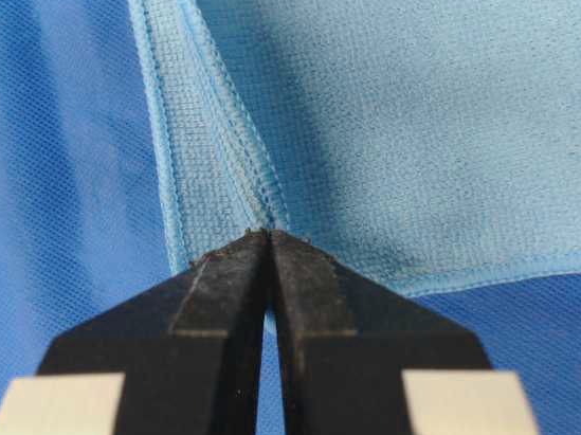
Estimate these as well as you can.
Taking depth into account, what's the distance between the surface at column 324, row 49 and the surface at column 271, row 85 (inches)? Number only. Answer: 0.7
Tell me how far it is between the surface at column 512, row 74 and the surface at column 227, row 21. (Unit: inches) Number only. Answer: 3.2
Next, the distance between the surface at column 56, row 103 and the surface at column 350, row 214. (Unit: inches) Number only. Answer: 4.0
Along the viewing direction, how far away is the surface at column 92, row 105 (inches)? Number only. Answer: 8.4
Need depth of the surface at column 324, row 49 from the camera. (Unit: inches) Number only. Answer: 7.6
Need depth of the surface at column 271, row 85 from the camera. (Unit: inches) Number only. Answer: 7.6
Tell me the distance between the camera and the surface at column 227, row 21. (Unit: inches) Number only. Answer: 7.6
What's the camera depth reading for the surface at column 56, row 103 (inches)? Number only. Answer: 8.6
